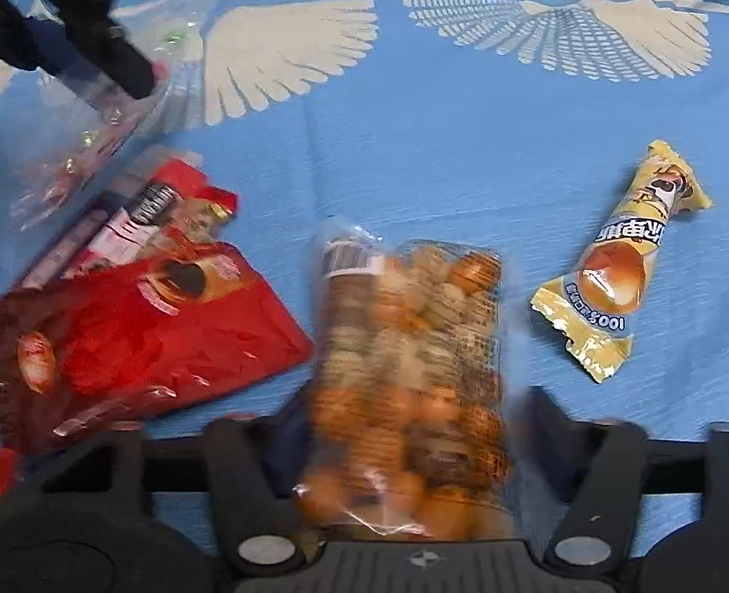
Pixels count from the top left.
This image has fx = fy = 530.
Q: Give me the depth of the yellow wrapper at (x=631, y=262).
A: Around 177 millimetres
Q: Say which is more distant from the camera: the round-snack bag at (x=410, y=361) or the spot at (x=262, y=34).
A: The spot at (x=262, y=34)
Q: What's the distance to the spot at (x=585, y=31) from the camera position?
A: Around 351 millimetres
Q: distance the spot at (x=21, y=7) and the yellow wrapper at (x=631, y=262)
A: Around 485 millimetres
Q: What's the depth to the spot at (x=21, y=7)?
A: Around 339 millimetres
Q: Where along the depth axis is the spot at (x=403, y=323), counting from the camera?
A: Around 141 millimetres
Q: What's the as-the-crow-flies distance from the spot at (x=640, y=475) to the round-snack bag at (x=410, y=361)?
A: Around 70 millimetres
